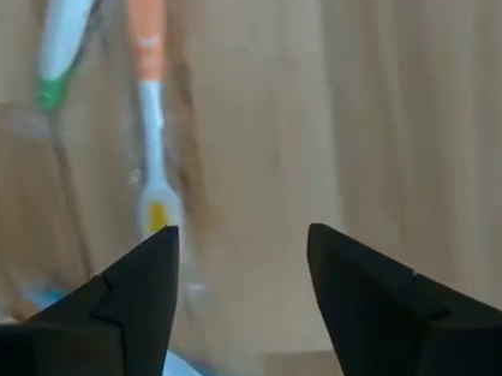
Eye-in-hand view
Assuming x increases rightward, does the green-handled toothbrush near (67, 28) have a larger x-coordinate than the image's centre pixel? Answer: no
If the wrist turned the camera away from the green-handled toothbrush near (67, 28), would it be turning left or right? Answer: right
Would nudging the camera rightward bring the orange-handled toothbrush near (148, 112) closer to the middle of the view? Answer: no
